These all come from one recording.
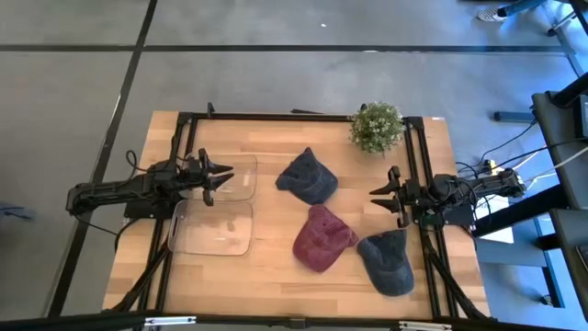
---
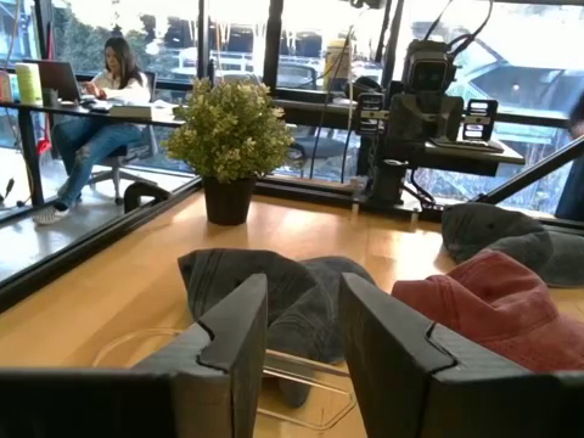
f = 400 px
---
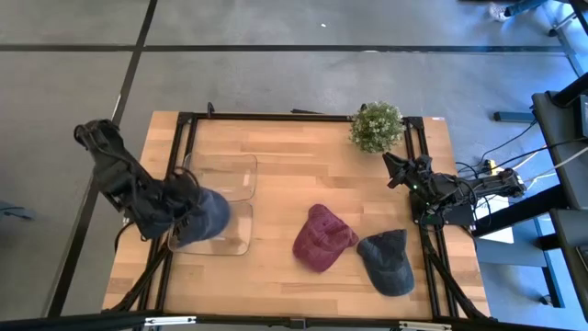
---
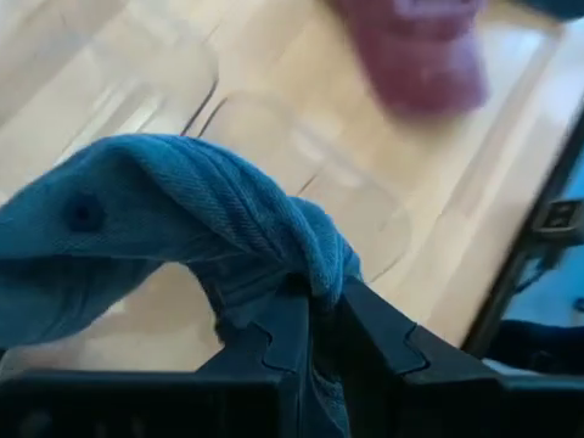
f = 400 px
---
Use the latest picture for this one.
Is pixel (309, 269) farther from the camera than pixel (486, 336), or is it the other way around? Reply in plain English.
pixel (486, 336)
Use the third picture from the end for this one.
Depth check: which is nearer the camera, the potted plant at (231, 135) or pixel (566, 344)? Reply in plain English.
Pixel (566, 344), by the look of it.
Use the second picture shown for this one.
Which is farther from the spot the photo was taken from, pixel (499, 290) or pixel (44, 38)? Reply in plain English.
Pixel (44, 38), I'd say.
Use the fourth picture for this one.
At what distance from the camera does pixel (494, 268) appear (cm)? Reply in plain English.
Somewhere near 45.3 centimetres.
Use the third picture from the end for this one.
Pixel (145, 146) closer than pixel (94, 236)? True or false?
false
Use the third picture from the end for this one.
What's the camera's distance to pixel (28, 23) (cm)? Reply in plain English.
Roughly 352.0 centimetres from the viewpoint.
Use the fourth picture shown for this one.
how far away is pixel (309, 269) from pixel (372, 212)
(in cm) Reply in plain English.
Around 32.8 centimetres.
